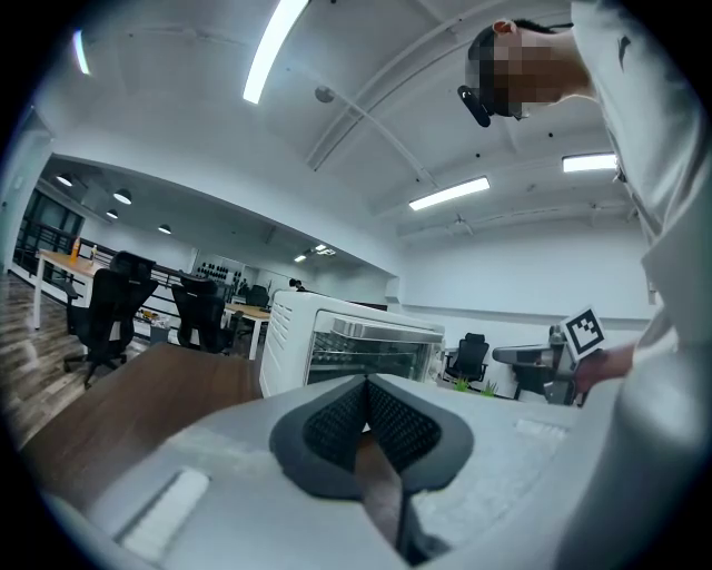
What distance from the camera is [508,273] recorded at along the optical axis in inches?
88.39

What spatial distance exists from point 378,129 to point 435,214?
197.1 centimetres

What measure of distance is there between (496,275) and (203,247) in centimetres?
628.8

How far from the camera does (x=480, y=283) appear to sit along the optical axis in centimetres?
258.3

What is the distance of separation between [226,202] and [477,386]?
4.893 meters

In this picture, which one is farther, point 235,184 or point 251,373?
point 235,184

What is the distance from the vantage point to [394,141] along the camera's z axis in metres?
1.752

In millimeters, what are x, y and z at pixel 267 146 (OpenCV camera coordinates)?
(-1475, -2277, 2110)

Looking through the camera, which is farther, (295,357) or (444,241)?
(444,241)

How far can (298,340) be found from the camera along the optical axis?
22.1cm

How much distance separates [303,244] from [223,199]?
2787mm

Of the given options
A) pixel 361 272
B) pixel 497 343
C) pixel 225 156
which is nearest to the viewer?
pixel 225 156

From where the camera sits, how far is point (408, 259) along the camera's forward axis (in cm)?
387.4

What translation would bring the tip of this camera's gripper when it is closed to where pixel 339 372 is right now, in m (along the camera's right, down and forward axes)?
(-0.061, 0.217, 0.369)

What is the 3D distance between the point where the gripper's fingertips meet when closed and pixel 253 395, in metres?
0.436

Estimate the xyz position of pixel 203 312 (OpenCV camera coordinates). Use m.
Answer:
(-1.281, 0.234, 1.099)

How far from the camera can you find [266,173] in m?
2.193

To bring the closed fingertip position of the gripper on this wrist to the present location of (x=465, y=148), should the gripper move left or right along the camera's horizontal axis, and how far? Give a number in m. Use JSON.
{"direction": "right", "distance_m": 1.454}

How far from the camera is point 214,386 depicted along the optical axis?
1.033ft

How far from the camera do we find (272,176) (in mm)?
2253

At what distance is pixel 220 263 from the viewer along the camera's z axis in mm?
3531

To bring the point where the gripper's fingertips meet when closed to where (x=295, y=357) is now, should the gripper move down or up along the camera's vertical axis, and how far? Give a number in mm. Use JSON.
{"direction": "down", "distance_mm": 51}

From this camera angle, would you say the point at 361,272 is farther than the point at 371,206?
Yes

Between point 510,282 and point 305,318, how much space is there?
3.263 m

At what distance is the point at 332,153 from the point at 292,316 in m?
3.004

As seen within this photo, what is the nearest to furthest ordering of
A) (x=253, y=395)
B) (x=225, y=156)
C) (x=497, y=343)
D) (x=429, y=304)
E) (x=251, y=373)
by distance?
(x=253, y=395), (x=251, y=373), (x=225, y=156), (x=497, y=343), (x=429, y=304)

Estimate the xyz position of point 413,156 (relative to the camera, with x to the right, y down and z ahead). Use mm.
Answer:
(763, -1739, 1896)
